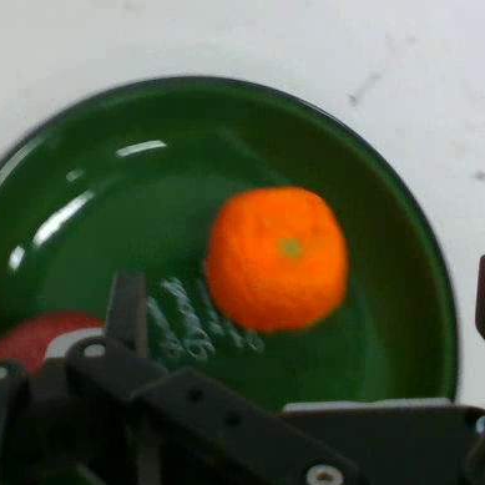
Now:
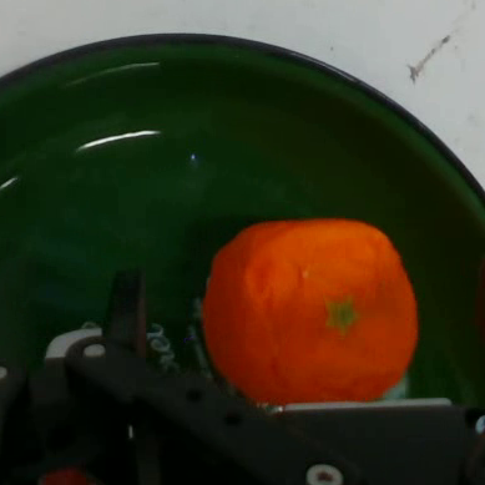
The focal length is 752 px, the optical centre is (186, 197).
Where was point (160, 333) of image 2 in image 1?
[176, 284]
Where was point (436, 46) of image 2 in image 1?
[369, 81]
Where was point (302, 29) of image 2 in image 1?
[270, 73]
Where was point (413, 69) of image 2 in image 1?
[352, 96]
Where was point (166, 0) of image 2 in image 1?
[174, 57]
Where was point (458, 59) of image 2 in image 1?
[386, 89]
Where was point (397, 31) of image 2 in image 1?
[339, 72]
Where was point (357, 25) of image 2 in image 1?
[310, 69]
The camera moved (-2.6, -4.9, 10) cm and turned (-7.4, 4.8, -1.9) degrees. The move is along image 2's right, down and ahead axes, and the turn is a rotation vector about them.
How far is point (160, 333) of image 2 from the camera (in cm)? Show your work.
Same point in image 1: (176, 284)
Lens distortion: small
Without the rotation = (176, 284) rotated by (7.4, -4.8, 1.9) degrees = (112, 185)
Shift in y = 185 - 333 = -148 px
Pixels from centre = 185 - 197 = -12 px
Depth = (focal length * move down - pixels from centre * move ahead) / shift = (752 * (-4.9) - (-12) * 10) / (-148) = (-3684.8 - (-120)) / (-148) = -3564.8 / (-148) = 24.1 cm
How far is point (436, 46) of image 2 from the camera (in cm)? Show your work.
Same point in image 1: (369, 81)
Lens distortion: small
Without the rotation = (369, 81) rotated by (7.4, -4.8, 1.9) degrees = (313, -13)
Shift in x = 313 - 436 = -123 px
Pixels from centre = 313 - 186 = 127 px
Depth = (focal length * move right - pixels from centre * move ahead) / shift = (752 * (-2.6) - 127 * 10) / (-123) = (-1955.2 - 1270) / (-123) = -3225.2 / (-123) = 26.2 cm
